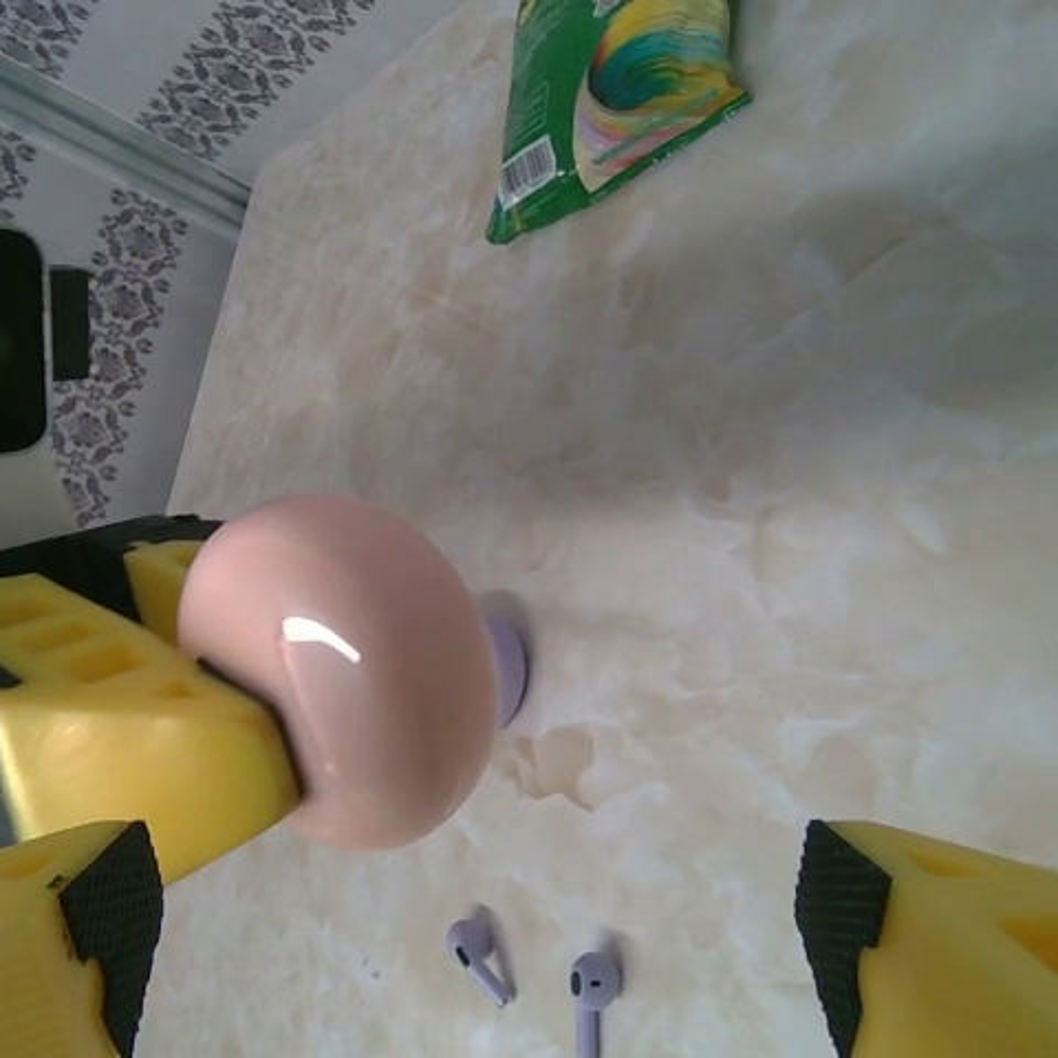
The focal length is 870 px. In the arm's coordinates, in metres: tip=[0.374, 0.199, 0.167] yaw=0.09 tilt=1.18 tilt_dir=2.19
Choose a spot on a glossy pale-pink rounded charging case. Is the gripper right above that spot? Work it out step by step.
Glossy pale-pink rounded charging case: pixel (347, 673)
Where the gripper would land: (1053, 915)
Gap right in the image ≈ -0.009 m
Gap up in the image ≈ 0.022 m
Image right, in the arm's axes = (cos(yaw), sin(yaw)) = (cos(0.09), sin(0.09)) = (0.996, 0.090)
Image up, in the arm's axes = (-sin(yaw), cos(yaw)) = (-0.090, 0.996)
Move = gap right · image right + gap up · image up = -0.009 · (0.996, 0.090) + 0.022 · (-0.090, 0.996) = (-0.011, 0.021) m
Goal = tip + move = (0.374, 0.199) + (-0.011, 0.021) = (0.363, 0.220) m
Distance to move = √((-0.011)² + 0.021²) = 0.024 m
Lined up (within 0.02 m)? 0.024 ≥ 0.02, so no
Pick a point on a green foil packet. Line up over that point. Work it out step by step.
Green foil packet: pixel (620, 100)
Where the gripper would land: (1053, 915)
Gap right in the image ≈ -0.056 m
Gap up in the image ≈ 0.291 m
Image right, in the arm's axes = (cos(yaw), sin(yaw)) = (cos(0.09), sin(0.09)) = (0.996, 0.090)
Image up, in the arm's axes = (-sin(yaw), cos(yaw)) = (-0.090, 0.996)
Move = gap right · image right + gap up · image up = -0.056 · (0.996, 0.090) + 0.291 · (-0.090, 0.996) = (-0.082, 0.285) m
Goal = tip + move = (0.374, 0.199) + (-0.082, 0.285) = (0.292, 0.484) m
Distance to move = √((-0.082)² + 0.285²) = 0.297 m
Lined up before moving (within 0.02 m)? 0.297 ≥ 0.02, so no
